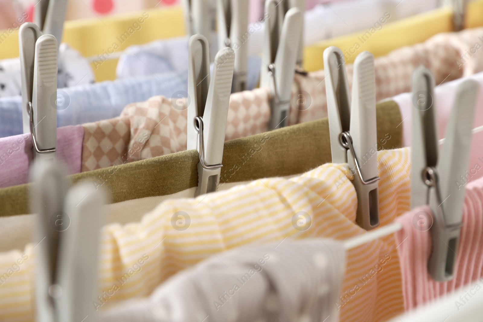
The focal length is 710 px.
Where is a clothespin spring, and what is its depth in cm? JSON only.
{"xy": [350, 148], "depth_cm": 27.4}
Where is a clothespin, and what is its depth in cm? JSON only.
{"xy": [441, 166], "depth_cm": 24.1}
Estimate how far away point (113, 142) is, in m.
0.310
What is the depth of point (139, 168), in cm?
27.1
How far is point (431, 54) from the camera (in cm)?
41.1
